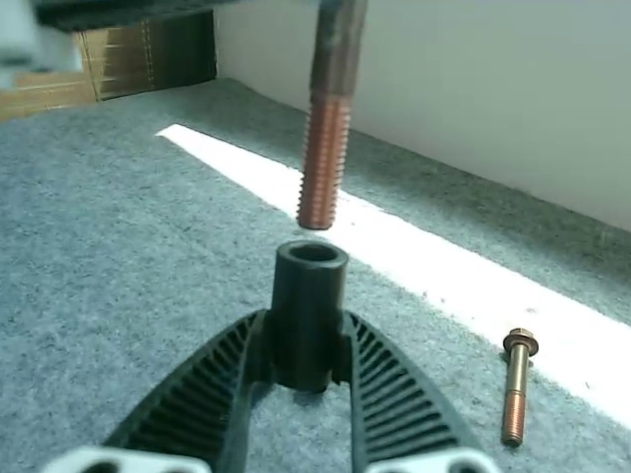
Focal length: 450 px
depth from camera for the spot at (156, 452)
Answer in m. 0.078 m.
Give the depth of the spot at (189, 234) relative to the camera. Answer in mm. 374 mm.
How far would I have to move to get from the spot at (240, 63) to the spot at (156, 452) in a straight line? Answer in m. 0.702 m.
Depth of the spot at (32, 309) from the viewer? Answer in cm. 29.9 cm.
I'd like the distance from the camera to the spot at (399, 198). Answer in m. 0.442 m.
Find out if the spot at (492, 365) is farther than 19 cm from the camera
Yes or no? Yes.
